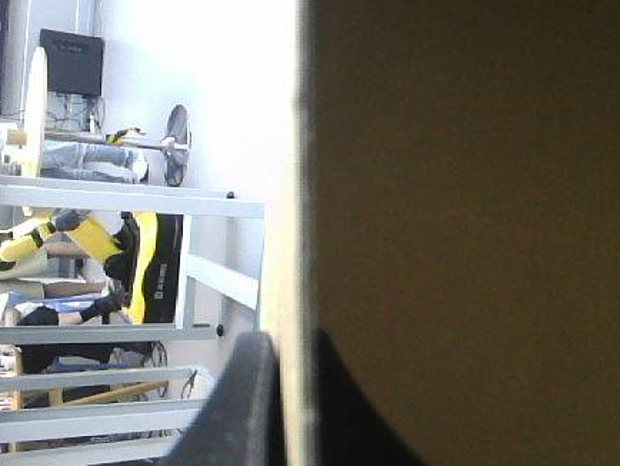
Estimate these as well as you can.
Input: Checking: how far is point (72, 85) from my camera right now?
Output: It's about 5.1 m away.
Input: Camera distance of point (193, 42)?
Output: 3.5 m from the camera.
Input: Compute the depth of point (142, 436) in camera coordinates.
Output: I'd estimate 2.2 m.
